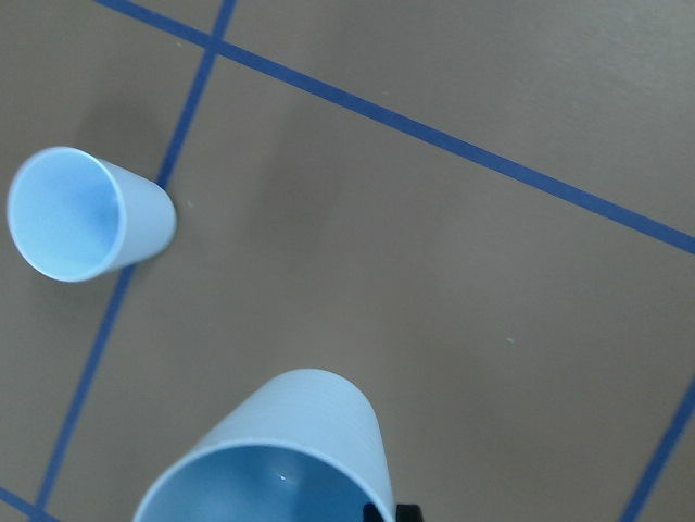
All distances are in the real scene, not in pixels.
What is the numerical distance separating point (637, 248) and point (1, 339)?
18.82 inches

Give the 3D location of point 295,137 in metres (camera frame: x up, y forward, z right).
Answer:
(0.087, 0.356, -0.037)

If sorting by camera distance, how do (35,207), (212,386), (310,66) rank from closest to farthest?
(35,207) < (310,66) < (212,386)

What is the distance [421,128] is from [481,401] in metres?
0.19

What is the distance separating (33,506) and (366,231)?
1.151 feet

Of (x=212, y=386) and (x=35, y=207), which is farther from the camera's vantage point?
(x=212, y=386)

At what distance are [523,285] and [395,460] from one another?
0.15 metres

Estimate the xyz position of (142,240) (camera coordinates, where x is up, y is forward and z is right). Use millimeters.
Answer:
(12, 325, -133)

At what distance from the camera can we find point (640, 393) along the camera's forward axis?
33.1 cm

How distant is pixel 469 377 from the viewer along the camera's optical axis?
1.140ft

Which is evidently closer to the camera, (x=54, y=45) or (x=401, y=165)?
(x=401, y=165)

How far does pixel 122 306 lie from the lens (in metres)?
0.38

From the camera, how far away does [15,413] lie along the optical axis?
402 mm

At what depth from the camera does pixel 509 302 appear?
340 mm

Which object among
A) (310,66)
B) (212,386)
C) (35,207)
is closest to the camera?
(35,207)

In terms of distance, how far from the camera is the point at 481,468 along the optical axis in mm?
350

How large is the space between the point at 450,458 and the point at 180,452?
0.20 meters

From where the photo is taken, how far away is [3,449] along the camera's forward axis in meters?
0.41

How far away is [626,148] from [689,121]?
0.133ft

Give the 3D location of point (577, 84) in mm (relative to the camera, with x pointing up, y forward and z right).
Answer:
(114, 326, 150)

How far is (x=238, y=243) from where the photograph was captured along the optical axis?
1.205 feet

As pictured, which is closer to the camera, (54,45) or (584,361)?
(584,361)

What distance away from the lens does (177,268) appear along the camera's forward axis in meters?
0.38
